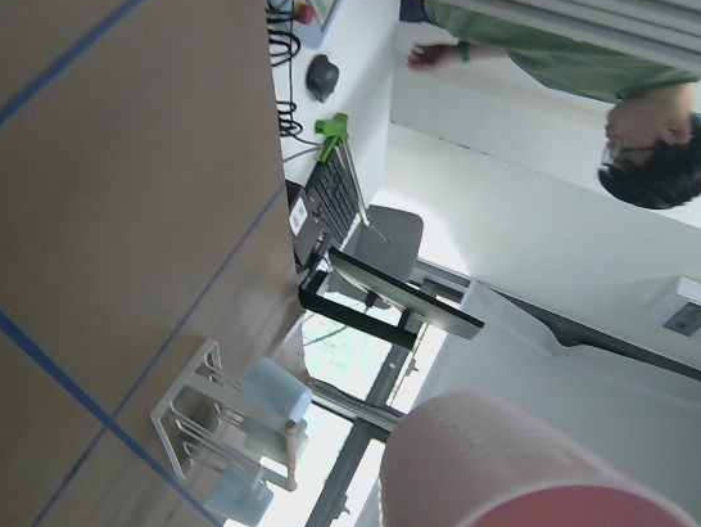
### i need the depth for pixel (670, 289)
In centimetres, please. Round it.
Approximately 244 centimetres.

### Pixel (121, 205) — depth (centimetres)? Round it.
I'd estimate 50 centimetres.

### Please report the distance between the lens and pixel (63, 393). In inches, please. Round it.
Pixel (63, 393) sits about 20 inches away.

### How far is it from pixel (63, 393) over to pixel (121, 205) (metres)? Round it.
approx 0.17 metres

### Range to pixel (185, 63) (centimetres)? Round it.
Its depth is about 51 centimetres.

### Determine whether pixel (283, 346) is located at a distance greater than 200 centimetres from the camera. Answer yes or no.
no

